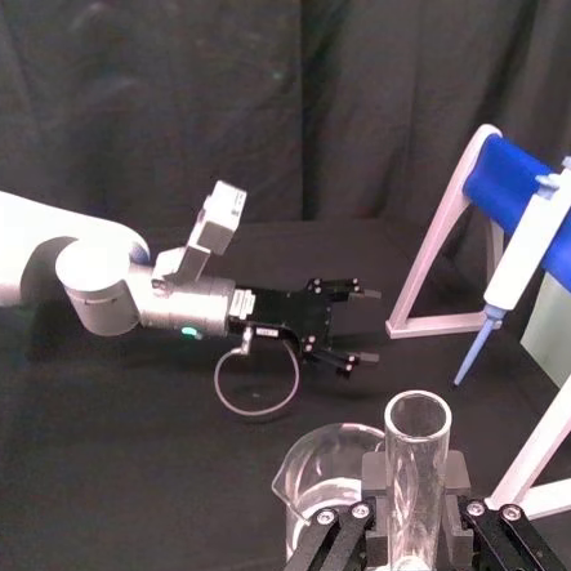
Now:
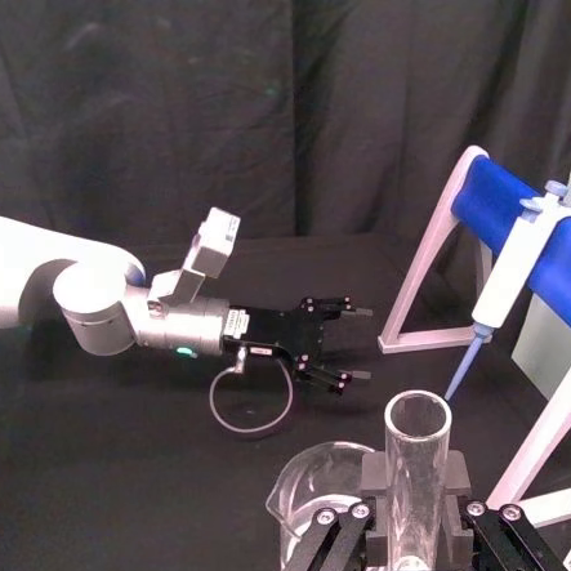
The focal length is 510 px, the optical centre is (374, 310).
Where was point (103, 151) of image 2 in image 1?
[108, 131]
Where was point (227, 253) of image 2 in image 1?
[232, 228]
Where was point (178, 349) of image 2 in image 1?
[183, 330]
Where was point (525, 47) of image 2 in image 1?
[538, 26]
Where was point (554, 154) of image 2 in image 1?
[567, 137]
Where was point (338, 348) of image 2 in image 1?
[345, 331]
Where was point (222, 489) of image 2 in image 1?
[226, 472]
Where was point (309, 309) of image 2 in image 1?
[317, 291]
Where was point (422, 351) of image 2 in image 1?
[430, 336]
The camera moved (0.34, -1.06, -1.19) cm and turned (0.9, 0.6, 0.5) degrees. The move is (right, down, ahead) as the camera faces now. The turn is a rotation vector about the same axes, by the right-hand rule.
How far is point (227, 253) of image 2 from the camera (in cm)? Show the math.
Same point in image 1: (232, 228)
Lens distortion: small
Without the rotation = (232, 228) rotated by (-0.9, -0.6, -0.5) degrees = (226, 237)
Disparity in y = 237 − 253 = -16 px
Pixels from centre = 237 − 310 = -73 px
Depth = (focal length × move down − pixels from centre × move ahead) / disparity = (510 × (-1.06) − (-73) × (-1.19)) / (-16) = (-540.6 − 86.87) / (-16) = -627.47 / (-16) = 39.2 cm
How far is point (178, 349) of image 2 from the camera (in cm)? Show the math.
Same point in image 1: (183, 330)
Lens distortion: small
Without the rotation = (183, 330) rotated by (-0.9, -0.6, -0.5) degrees = (177, 340)
Disparity in y = 340 − 349 = -9 px, too small to triangulate
Depth ≈ 49.5 cm
